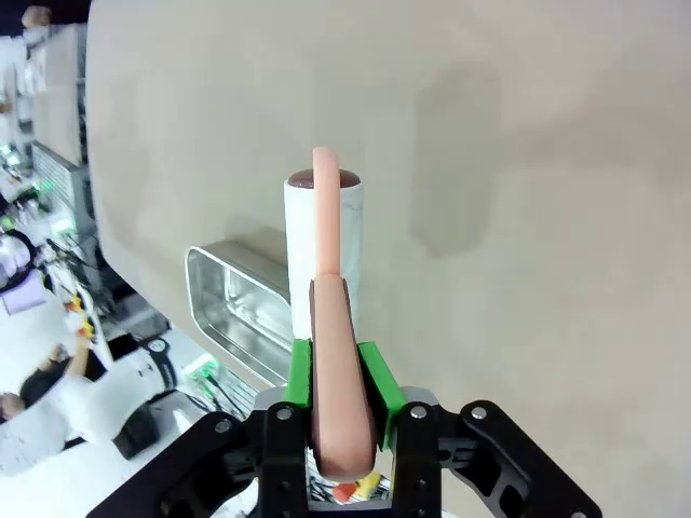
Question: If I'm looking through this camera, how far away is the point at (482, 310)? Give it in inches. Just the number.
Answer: 11.8

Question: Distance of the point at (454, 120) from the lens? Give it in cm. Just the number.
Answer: 26.3

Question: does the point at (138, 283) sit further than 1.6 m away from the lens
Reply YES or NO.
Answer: NO

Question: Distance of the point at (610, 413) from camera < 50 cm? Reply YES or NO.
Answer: YES

